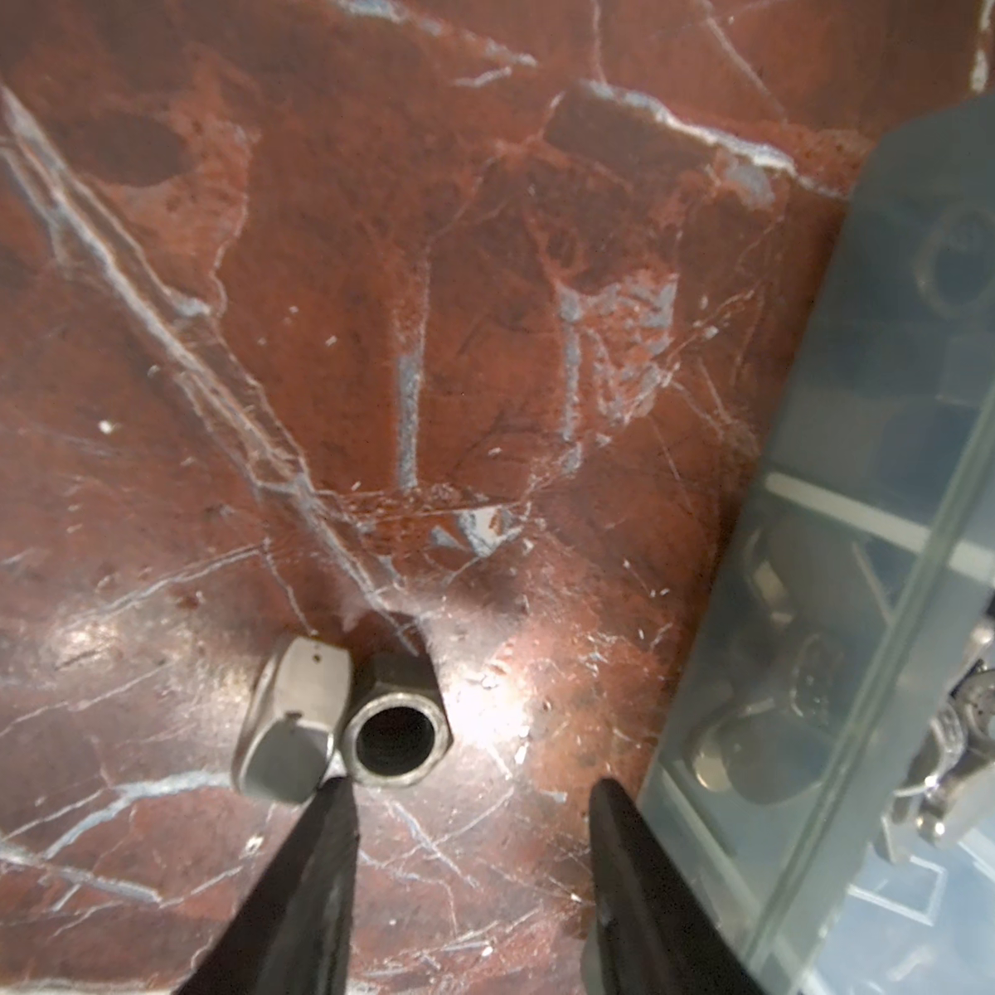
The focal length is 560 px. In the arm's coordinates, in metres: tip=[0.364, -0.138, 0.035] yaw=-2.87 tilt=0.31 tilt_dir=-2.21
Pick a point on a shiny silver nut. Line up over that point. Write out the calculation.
Shiny silver nut: pixel (396, 720)
Where the gripper would land: (444, 717)
Error right in the image ≈ -0.010 m
Error up in the image ≈ 0.005 m
Image right, in the arm's axes = (cos(yaw), sin(yaw)) = (cos(-2.87), sin(-2.87)) = (-0.963, -0.268)
Image up, in the arm's axes = (-sin(yaw), cos(yaw)) = (0.268, -0.963)
Move = error right × image right + error up × image up = -0.010 × (-0.963, -0.268) + 0.005 × (0.268, -0.963) = (0.011, -0.002) m
New position = tip + move = (0.364, -0.138) + (0.011, -0.002) = (0.375, -0.140) m
Length of the move = √(0.011² + (-0.002)²) = 0.011 m
Lined up before moving (within 0.02 m)? 0.011 < 0.02, so yes
